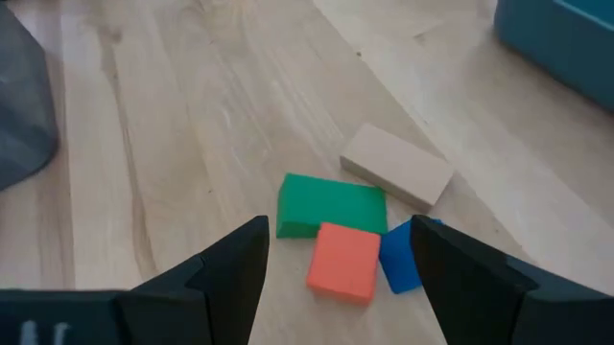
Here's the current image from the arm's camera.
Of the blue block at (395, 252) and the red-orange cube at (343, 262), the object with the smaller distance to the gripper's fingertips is the red-orange cube.
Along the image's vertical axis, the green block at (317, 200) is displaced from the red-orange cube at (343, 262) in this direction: up.
